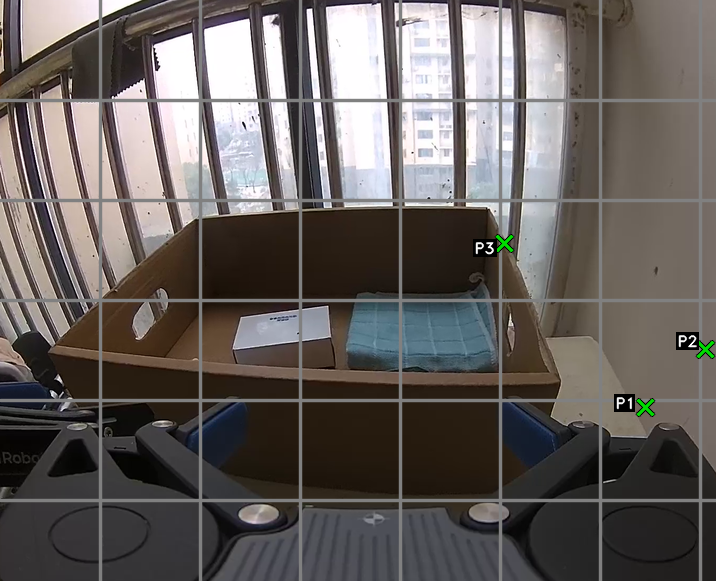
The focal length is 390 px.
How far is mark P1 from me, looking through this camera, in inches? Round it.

22in

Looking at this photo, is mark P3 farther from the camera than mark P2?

no

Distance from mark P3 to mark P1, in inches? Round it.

20in

